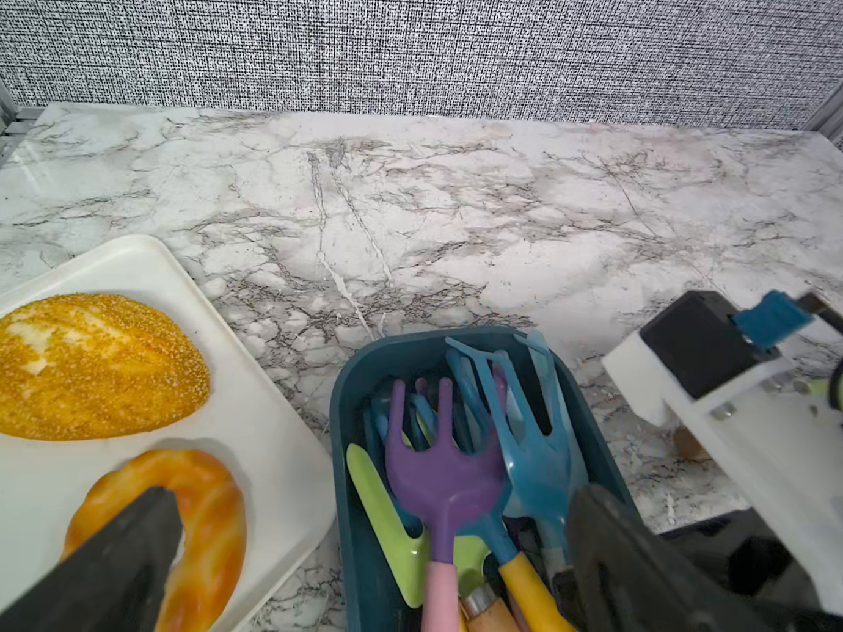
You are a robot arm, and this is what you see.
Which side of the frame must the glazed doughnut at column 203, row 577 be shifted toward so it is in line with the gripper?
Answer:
right
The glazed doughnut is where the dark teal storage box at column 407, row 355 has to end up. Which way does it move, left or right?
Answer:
left
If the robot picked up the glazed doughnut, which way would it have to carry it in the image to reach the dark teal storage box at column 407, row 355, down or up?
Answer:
up
